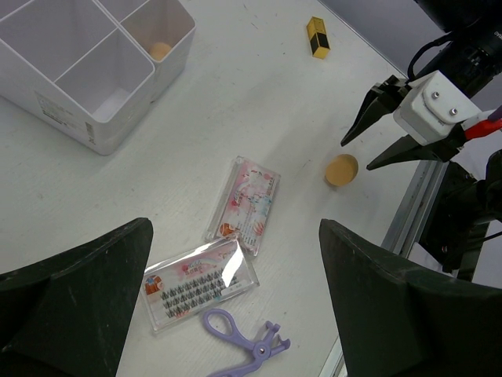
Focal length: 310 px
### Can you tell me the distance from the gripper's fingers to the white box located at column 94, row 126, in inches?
8.5

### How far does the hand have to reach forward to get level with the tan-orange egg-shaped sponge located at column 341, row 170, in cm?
21.0

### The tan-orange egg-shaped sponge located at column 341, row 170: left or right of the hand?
right

